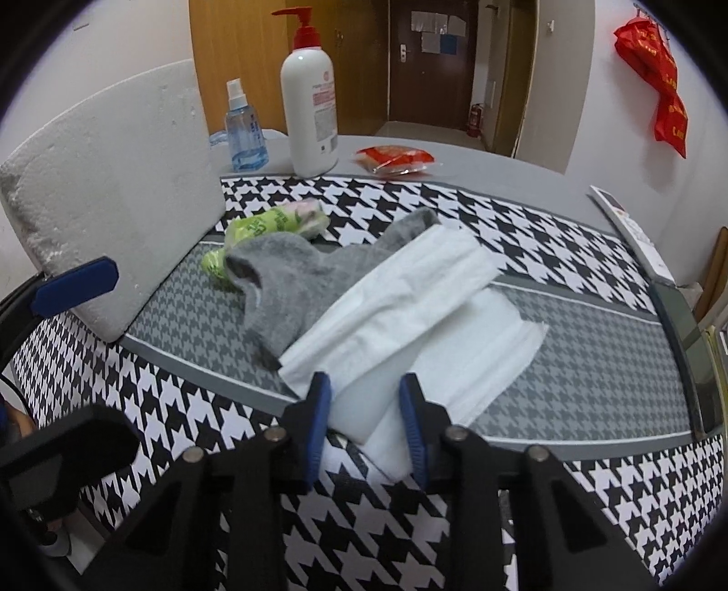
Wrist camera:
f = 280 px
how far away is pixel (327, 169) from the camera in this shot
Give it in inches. 11.1 in from the camera.
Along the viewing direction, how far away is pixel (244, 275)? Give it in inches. I'd estimate 5.1 in.
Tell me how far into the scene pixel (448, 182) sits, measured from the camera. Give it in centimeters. I'd say 26.5 cm.
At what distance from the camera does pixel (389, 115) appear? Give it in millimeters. Depth: 3003 mm.
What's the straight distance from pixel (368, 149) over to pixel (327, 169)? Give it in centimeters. roughly 5.4 cm
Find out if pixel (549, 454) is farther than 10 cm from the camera No.
